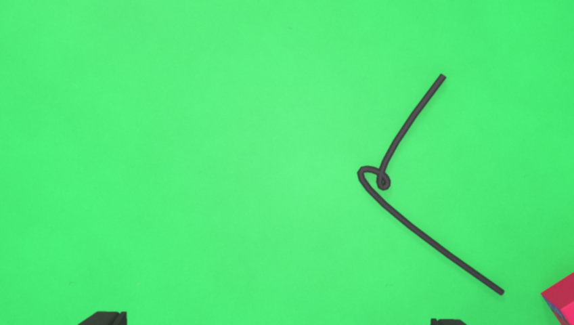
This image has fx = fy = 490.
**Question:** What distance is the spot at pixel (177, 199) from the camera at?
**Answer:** Its depth is about 283 millimeters.

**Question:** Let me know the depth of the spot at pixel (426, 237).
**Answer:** Maybe 284 millimeters.

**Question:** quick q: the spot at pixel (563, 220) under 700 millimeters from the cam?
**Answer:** Yes

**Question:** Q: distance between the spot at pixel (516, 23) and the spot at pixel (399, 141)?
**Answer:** I'd say 89 millimeters.

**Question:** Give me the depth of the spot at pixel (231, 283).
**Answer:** Around 292 millimeters.

